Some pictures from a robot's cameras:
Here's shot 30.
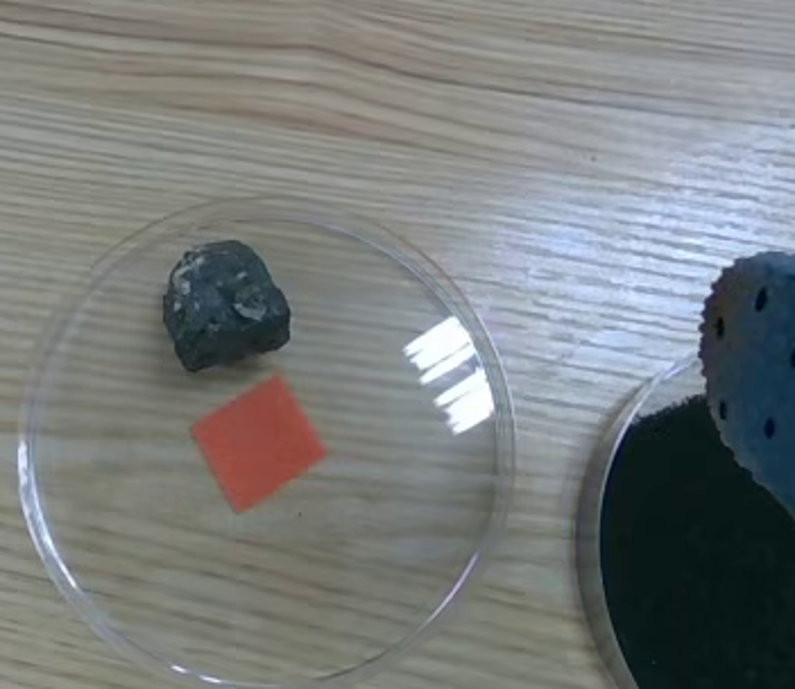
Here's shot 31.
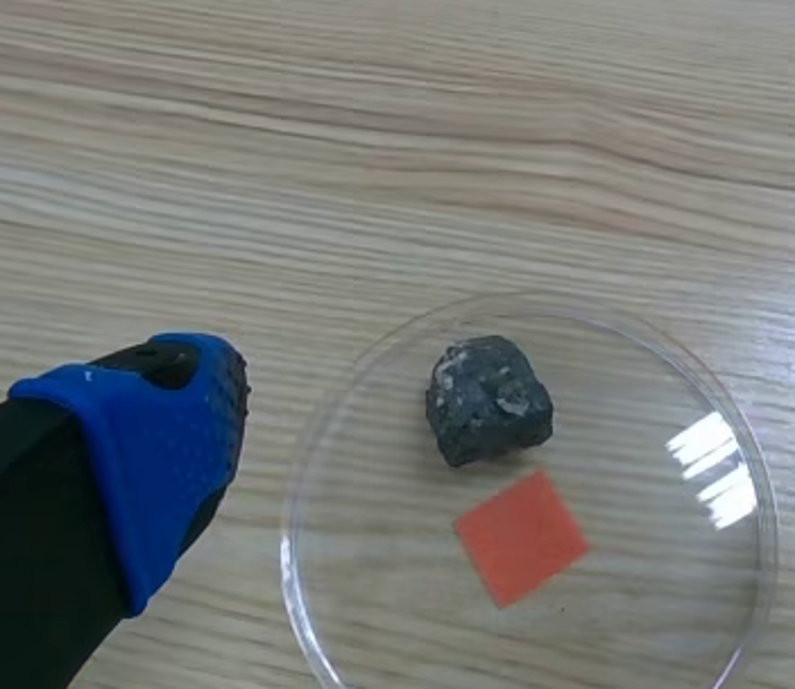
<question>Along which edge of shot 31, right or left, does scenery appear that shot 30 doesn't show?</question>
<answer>left</answer>
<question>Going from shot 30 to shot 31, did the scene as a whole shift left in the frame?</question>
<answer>no</answer>
